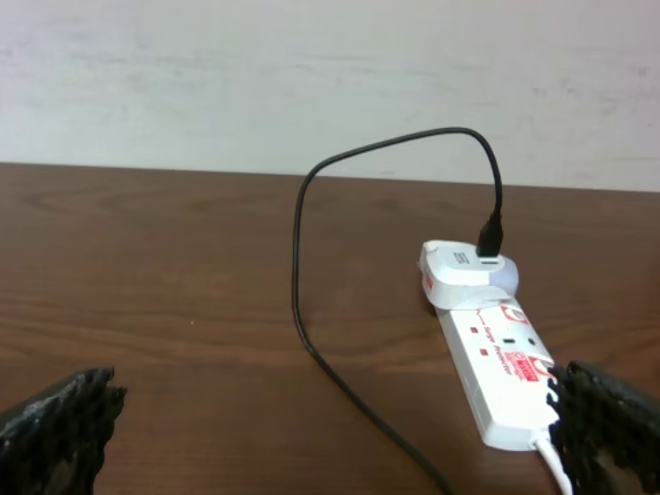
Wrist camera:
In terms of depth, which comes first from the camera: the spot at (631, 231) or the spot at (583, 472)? the spot at (583, 472)
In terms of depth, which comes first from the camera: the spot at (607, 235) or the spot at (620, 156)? the spot at (607, 235)
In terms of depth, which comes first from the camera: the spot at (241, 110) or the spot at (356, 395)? the spot at (356, 395)
